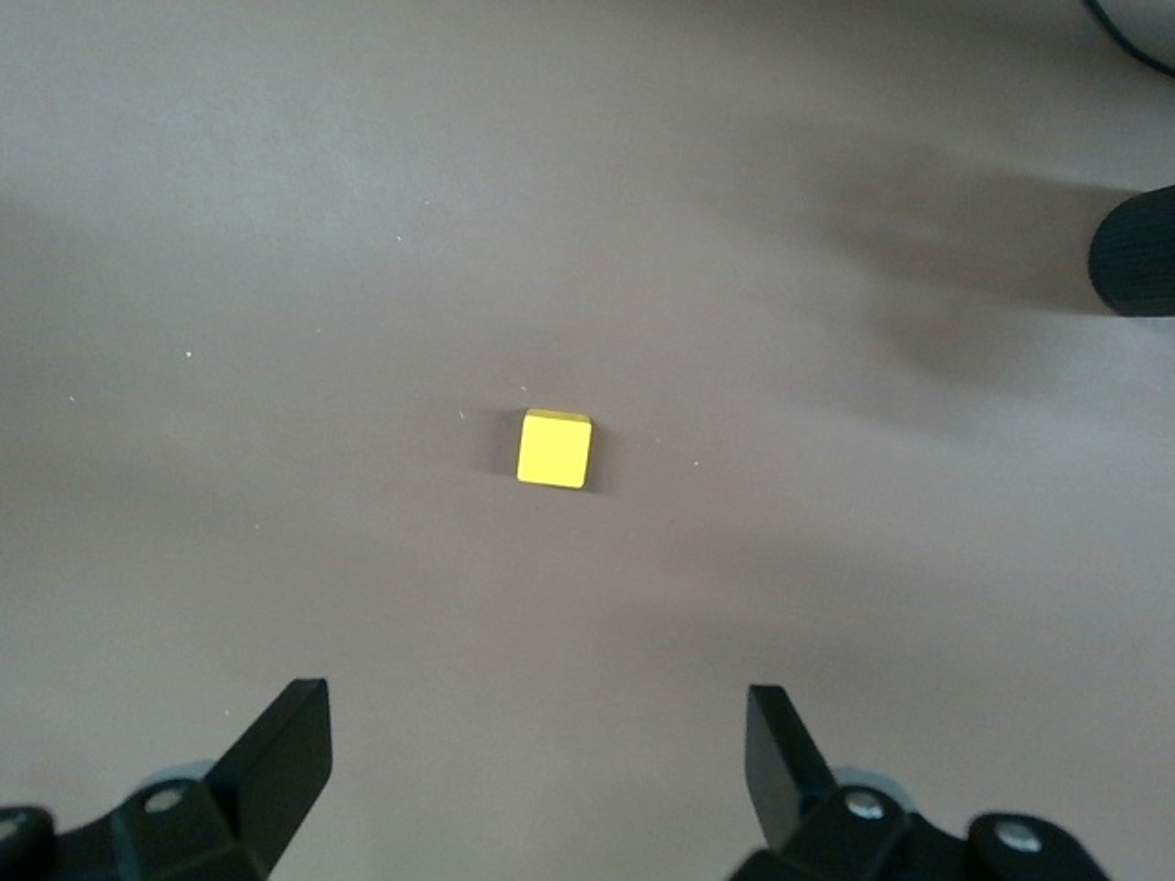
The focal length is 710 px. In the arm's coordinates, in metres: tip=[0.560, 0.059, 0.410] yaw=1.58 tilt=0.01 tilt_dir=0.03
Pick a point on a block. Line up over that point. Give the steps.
Block: pixel (557, 439)
Going straight down, the gripper lands at: (572, 461)
Error right in the image ≈ -0.011 m
Error up in the image ≈ 0.016 m
Image right, in the arm's axes = (cos(yaw), sin(yaw)) = (cos(1.58), sin(1.58)) = (-0.009, 1.000)
Image up, in the arm's axes = (-sin(yaw), cos(yaw)) = (-1.000, -0.009)
Move = error right * image right + error up * image up = -0.011 * (-0.009, 1.000) + 0.016 * (-1.000, -0.009) = (-0.016, -0.011) m
Goal = tip + move = (0.560, 0.059) + (-0.016, -0.011) = (0.544, 0.048) m
Length of the move = sqrt((-0.016)^2 + (-0.011)^2) = 0.019 m
Lined up before moving (within 0.02 m)? 0.019 < 0.02, so yes
